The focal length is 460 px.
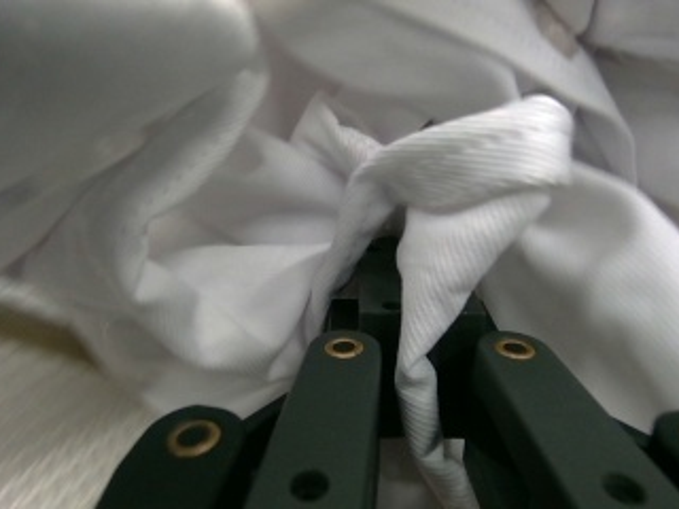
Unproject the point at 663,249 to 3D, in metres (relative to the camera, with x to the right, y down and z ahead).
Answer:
(0.065, -0.001, 0.089)

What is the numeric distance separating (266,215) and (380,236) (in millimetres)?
52

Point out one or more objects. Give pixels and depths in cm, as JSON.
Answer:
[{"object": "white cloth", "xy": [459, 213], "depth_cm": 7.9}]

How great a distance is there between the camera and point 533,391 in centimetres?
6.3

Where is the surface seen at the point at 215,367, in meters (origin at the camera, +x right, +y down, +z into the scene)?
(-0.026, 0.024, 0.098)

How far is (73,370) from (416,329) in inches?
3.25

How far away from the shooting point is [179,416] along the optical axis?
0.063 m

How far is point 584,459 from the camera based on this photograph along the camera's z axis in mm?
51

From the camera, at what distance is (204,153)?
0.091 meters

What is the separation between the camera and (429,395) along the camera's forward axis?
78mm

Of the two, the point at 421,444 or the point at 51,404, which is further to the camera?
the point at 51,404

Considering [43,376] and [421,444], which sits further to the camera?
[43,376]

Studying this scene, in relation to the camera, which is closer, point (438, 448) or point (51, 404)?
point (438, 448)

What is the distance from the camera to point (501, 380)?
6.6 cm

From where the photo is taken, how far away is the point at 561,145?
75 millimetres

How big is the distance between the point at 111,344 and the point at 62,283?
0.058 feet

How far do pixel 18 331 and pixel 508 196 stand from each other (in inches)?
5.11

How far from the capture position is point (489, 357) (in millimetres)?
72
